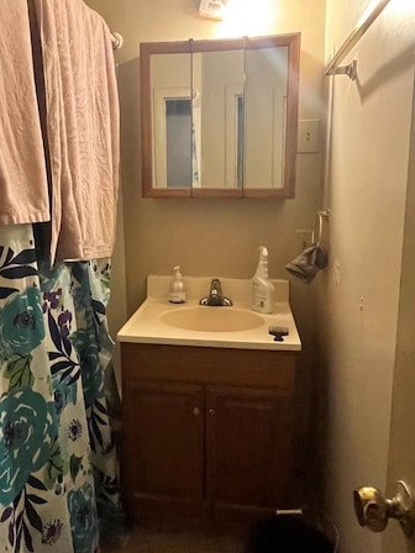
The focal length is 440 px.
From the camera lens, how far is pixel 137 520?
1.78 metres

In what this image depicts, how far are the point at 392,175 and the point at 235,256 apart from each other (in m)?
1.02

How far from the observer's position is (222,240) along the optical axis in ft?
6.23

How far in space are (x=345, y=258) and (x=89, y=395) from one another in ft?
3.37

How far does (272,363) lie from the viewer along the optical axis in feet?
5.19

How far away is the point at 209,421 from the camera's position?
1642mm

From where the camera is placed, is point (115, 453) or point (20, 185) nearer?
point (20, 185)

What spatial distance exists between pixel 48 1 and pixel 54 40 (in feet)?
0.31

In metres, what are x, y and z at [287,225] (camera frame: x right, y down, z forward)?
(0.33, -0.22, 1.86)

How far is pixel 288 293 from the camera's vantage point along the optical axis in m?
1.91

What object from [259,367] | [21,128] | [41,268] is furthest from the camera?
[259,367]

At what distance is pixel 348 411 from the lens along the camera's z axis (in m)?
1.32

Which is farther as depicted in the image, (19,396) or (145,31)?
(145,31)

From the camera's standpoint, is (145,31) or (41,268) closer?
(41,268)

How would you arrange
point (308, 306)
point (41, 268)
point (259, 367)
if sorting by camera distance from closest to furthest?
point (41, 268) < point (259, 367) < point (308, 306)

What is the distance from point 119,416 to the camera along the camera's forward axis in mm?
1825

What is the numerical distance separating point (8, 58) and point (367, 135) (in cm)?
90

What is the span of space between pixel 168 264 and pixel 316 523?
113cm

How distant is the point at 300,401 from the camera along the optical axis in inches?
78.3

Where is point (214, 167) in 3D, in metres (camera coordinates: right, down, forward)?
(0.02, -0.46, 1.80)

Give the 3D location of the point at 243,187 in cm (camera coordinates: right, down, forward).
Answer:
(14, -37, 180)

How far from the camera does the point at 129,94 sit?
1808 millimetres

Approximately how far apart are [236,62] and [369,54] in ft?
2.45
